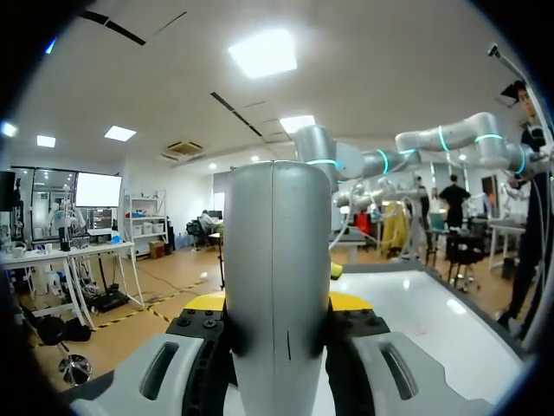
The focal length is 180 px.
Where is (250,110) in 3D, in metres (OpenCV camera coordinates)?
(-0.489, -1.661, 2.560)

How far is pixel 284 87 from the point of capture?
202.0 cm

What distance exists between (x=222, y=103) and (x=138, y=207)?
341.4 cm

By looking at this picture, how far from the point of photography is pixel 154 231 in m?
3.85

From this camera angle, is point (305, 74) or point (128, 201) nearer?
point (305, 74)

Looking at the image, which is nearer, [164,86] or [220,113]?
[164,86]

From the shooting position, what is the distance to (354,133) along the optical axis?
336.3 centimetres

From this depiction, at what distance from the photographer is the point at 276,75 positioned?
1766mm

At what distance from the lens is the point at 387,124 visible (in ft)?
9.12

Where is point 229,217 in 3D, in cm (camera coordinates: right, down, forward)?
(-2.2, 0.1, 7.7)

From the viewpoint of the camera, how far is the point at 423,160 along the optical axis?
13.360 ft

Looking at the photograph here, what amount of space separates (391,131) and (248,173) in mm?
4130

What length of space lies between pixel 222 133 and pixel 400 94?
324.3 cm

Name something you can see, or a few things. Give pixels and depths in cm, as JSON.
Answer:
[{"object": "probe", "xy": [277, 260], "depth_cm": 7.1}]

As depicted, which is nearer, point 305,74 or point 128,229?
point 305,74

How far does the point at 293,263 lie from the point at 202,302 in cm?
5.5

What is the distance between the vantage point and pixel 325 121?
118.16 inches

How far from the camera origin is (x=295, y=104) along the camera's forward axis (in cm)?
244.7
